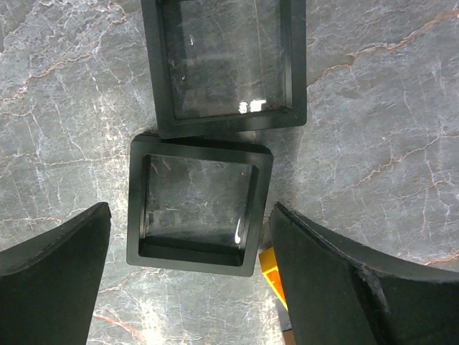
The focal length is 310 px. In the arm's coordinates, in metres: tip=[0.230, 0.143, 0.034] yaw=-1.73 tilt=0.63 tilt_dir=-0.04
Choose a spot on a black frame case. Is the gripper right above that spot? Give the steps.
Black frame case: at (197, 258)
Where the gripper would land: (194, 190)
Offset right in the picture ≈ 0.003 m
Offset up in the picture ≈ -0.034 m
Picture right, in the arm's axes = (cos(yaw), sin(yaw)) = (cos(-1.73), sin(-1.73)) = (-0.159, -0.987)
Picture up, in the arm's axes = (-sin(yaw), cos(yaw)) = (0.987, -0.159)
Move = offset right × picture right + offset up × picture up = 0.003 × (-0.159, -0.987) + (-0.034) × (0.987, -0.159) = (-0.034, 0.002) m
Target = tip + move = (0.230, 0.143) + (-0.034, 0.002) = (0.196, 0.145) m
Distance to move = √((-0.034)² + 0.002²) = 0.034 m
Lined up (within 0.02 m)? 0.034 ≥ 0.02, so no
